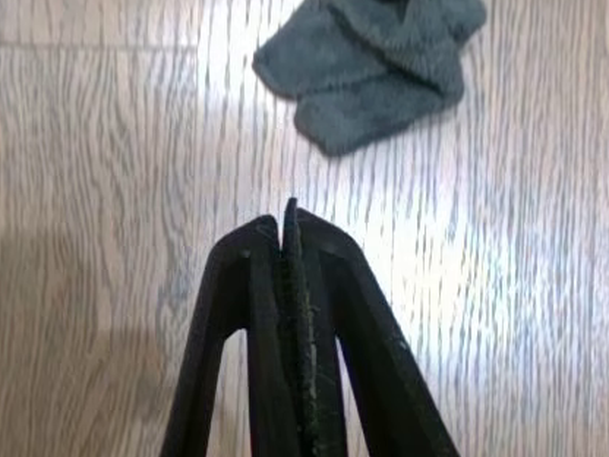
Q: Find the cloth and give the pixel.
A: 387,9
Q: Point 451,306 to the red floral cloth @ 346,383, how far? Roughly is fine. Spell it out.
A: Red floral cloth not visible.
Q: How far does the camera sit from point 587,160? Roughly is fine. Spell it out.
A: Sixty-two centimetres.
